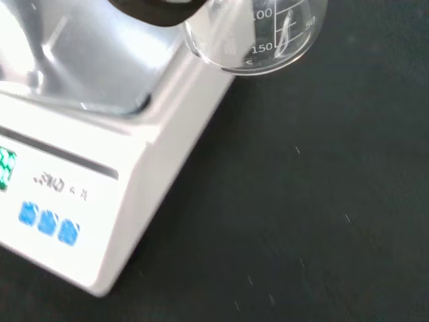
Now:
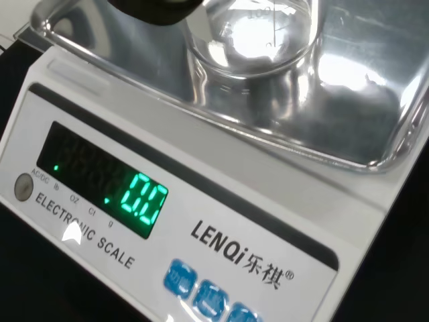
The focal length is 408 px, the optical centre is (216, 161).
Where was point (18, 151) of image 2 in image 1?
out of view
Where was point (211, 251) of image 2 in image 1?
[46, 187]
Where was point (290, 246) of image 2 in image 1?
[92, 172]
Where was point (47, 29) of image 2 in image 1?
out of view
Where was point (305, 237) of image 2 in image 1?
[100, 163]
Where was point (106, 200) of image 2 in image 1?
out of view
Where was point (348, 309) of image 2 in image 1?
[157, 220]
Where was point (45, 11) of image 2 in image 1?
out of view
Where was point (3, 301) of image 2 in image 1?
out of view
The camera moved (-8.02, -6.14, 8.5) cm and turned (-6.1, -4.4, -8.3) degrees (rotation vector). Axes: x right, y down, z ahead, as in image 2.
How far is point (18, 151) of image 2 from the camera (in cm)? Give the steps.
Same point in image 1: out of view, so can't triangulate
Estimated depth ≈ 21.6 cm
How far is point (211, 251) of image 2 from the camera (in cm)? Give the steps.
Same point in image 1: (46, 187)
Lens distortion: small
Corrected for the turn = (46, 187) rotated by (6.1, 4.4, 8.3) degrees = (83, 122)
Parallax in y = 122 - 251 = -129 px
Pixels from centre = 122 - 161 = -39 px
Depth = (focal length × move down - pixels from centre × move ahead) / parallax = (408 × (-6.14) - (-39) × 8.5) / (-129) = (-2505.12 - (-331.5)) / (-129) = -2173.62 / (-129) = 16.8 cm
